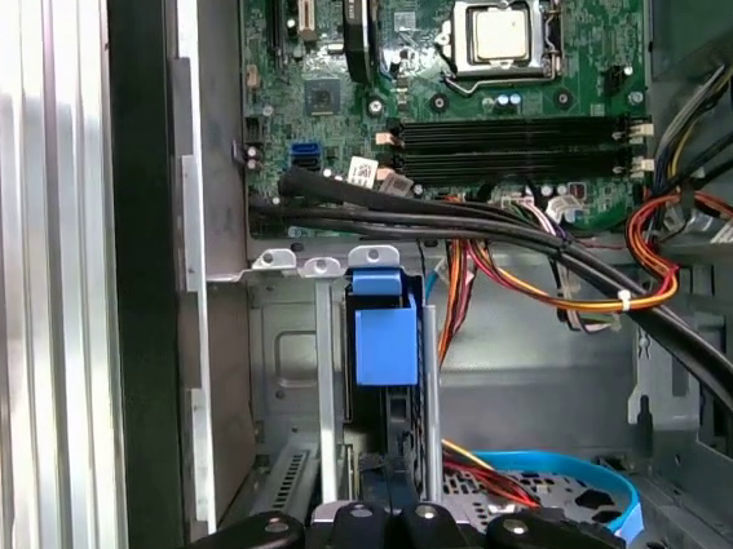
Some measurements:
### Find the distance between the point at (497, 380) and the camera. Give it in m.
0.330

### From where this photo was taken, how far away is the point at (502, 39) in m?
0.305

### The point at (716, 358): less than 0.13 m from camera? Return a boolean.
false

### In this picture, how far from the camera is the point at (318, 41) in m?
0.310

